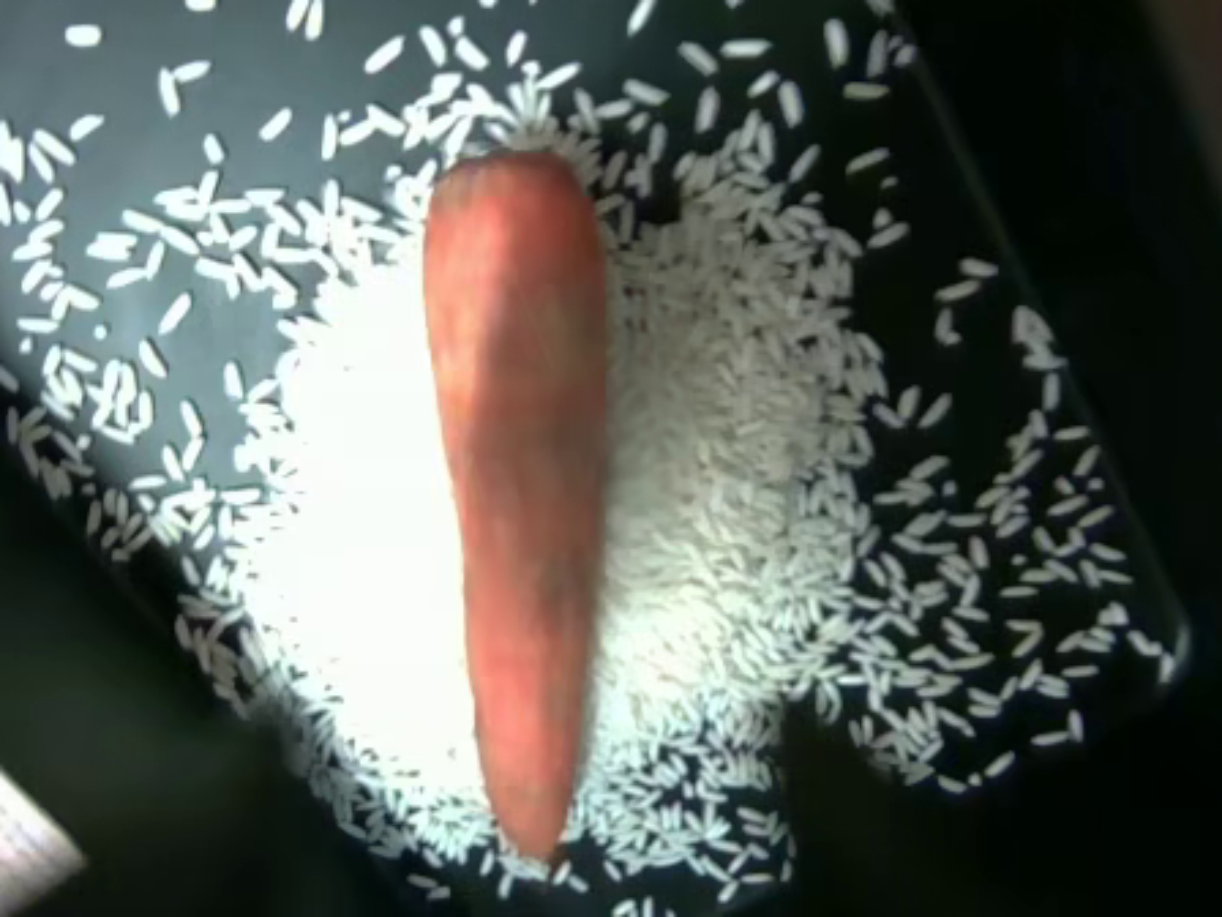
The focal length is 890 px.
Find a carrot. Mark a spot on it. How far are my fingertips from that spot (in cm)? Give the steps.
Where the fingertips would meet: pixel (515, 741), depth ≈ 9.5 cm
Carrot: pixel (514, 249), depth ≈ 13.1 cm
Forward = object depth − fingertip depth = 13.1 − 9.5 = 3.6 cm
Right of the fingertips ≈ 0.0 cm
Down from the fingertips ≈ -6.0 cm
Total distance = √(forward² + right² + down²) = √(3.6² + 0.0² + (-6.0)²) = 7.0 cm
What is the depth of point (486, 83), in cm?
14.1
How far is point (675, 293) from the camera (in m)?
0.152
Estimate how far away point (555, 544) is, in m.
0.149
